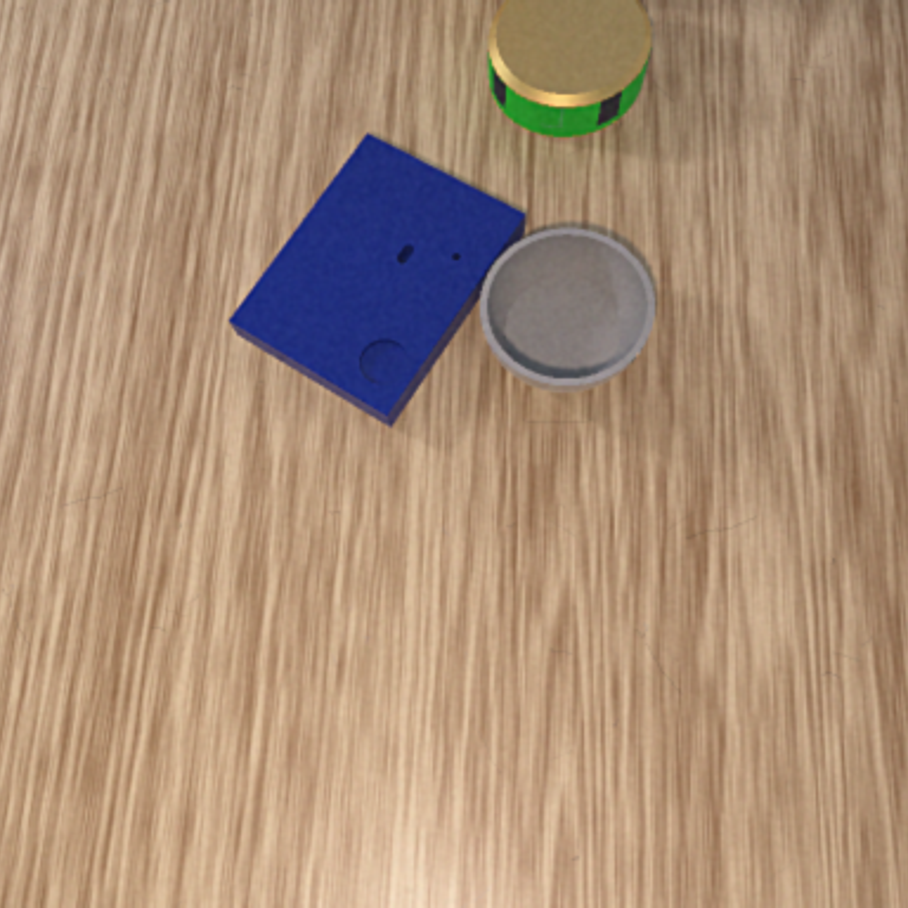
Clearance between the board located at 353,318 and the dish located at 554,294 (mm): 8
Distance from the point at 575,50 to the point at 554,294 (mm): 129
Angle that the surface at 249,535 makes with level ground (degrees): 0
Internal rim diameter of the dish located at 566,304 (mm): 75
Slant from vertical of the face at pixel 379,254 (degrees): 90
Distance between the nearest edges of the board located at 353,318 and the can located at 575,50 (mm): 52
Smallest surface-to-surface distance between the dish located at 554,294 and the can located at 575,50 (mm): 73
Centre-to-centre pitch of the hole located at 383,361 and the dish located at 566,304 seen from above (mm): 91
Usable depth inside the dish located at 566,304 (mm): 29
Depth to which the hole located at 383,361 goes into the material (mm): 4
